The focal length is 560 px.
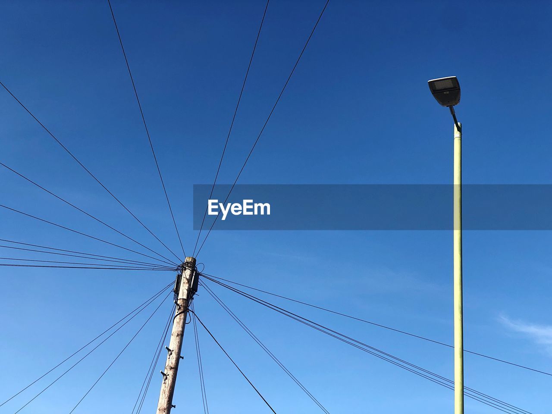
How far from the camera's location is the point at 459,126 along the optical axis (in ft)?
27.6

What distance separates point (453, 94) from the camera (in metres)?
7.98

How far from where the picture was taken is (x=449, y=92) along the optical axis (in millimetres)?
7961

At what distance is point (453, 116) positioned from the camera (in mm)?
8250

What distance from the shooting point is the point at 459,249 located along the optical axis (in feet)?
25.5

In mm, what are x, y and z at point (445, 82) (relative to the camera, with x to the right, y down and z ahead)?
(2397, -1763, 7875)

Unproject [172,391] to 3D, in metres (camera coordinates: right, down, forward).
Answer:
(-2.23, 3.98, 12.04)

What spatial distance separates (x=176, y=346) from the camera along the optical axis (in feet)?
41.0

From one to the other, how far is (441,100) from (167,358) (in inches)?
318

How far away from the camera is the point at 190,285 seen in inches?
528

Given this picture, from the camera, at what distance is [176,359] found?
40.4ft

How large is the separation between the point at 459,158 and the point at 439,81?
1193 mm

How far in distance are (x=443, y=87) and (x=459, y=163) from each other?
1.14 m

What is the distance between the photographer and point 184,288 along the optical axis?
13.4 m

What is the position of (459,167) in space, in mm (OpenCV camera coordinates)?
(2693, -571, 8164)
